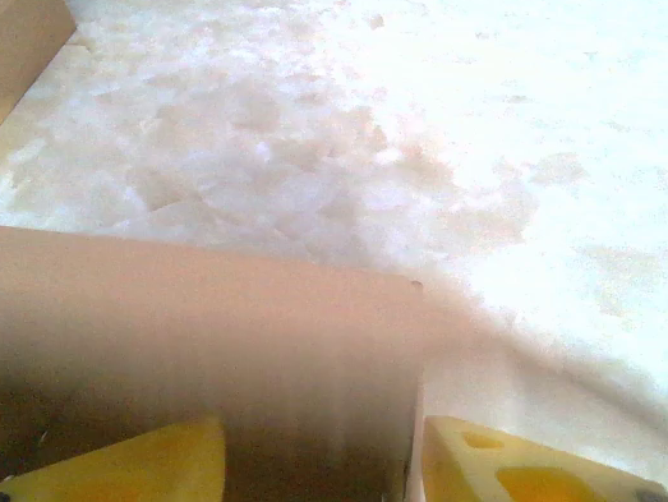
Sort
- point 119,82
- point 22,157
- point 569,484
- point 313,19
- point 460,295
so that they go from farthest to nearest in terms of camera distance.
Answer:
point 313,19, point 119,82, point 22,157, point 460,295, point 569,484

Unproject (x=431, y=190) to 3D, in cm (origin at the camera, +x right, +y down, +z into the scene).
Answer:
(5.8, -3.6, 30.5)

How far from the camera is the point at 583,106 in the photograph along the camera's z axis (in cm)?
33.5

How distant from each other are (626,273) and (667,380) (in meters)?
0.06

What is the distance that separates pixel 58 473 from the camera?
0.07 m

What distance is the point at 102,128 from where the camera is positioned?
336 millimetres

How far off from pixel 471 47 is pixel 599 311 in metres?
0.21

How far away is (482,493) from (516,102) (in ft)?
1.05

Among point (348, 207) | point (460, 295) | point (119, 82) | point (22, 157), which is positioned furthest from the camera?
point (119, 82)

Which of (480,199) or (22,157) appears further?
(22,157)

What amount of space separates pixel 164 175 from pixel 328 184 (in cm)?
10.5

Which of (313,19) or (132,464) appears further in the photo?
(313,19)

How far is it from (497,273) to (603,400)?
7.9 cm

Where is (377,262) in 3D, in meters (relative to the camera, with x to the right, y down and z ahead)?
(0.024, 0.006, 0.282)

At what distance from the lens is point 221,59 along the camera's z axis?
0.37 m

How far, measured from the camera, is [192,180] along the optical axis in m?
0.31

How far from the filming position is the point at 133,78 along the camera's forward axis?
359 millimetres

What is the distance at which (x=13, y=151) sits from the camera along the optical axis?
1.076 ft

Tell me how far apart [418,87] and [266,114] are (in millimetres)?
106

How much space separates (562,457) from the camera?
0.07 meters

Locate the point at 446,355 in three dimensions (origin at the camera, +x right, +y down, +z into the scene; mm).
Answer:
(57, 53, 255)

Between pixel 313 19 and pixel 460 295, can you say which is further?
pixel 313 19

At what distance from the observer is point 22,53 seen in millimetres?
343
